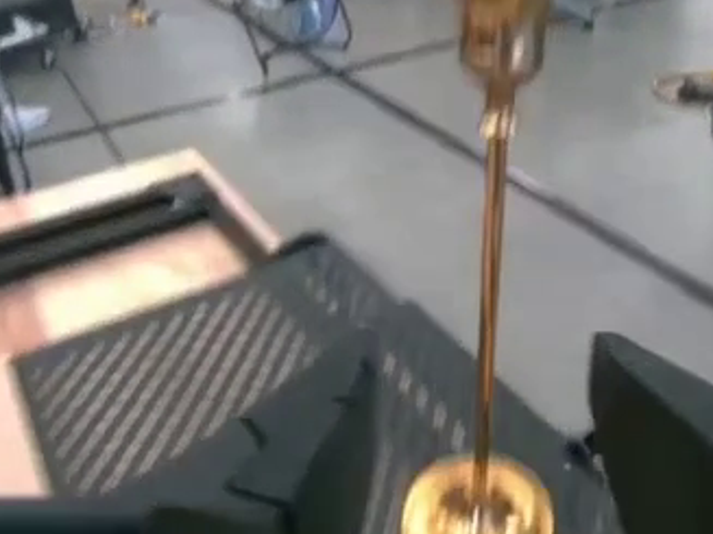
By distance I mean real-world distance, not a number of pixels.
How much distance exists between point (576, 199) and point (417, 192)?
1.733 ft

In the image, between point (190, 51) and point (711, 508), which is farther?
point (190, 51)

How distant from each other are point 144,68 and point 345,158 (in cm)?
132.3

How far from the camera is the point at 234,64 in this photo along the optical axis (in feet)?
11.182

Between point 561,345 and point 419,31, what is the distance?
2.377 metres

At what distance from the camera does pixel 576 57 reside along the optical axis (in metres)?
3.309

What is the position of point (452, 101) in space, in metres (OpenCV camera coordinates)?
(0.410, -0.704, 2.985)

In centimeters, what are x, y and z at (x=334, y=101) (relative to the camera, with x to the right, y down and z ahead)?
(-8.7, -70.4, 302.6)

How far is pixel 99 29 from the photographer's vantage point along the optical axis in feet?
12.700

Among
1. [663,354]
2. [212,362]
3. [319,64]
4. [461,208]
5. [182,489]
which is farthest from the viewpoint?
[319,64]

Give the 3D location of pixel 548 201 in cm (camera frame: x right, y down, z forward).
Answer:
(63.1, -21.5, 229.0)

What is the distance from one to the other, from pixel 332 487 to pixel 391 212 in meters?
2.253

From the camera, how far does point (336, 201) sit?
93.77 inches

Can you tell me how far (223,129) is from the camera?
2.847 meters

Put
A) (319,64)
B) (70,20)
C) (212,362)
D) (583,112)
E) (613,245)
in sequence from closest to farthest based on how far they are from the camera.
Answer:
(212,362)
(613,245)
(583,112)
(319,64)
(70,20)

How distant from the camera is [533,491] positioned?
317mm

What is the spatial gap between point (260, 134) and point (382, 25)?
4.285ft

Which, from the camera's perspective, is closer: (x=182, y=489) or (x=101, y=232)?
(x=182, y=489)

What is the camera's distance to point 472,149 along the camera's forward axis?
2.635 metres

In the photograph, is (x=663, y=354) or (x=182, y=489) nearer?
(x=182, y=489)

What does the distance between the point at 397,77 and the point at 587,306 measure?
5.647 ft

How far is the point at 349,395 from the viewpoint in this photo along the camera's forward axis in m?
0.084

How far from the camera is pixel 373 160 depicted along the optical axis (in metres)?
2.598
